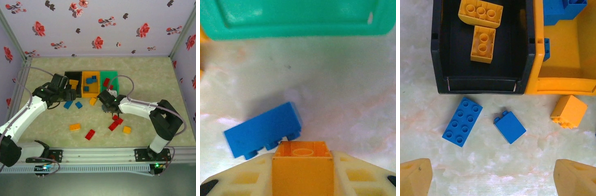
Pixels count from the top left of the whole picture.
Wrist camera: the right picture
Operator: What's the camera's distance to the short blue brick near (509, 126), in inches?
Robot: Approximately 9.9 inches
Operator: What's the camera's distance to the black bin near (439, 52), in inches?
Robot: Approximately 7.4 inches
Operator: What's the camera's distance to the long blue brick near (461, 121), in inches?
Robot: Approximately 9.4 inches
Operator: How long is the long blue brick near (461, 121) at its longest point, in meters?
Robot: Approximately 0.064 meters
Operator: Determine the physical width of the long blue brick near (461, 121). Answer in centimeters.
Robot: Approximately 3.2 centimeters
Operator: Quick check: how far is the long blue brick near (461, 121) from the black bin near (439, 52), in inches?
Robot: Approximately 3.9 inches
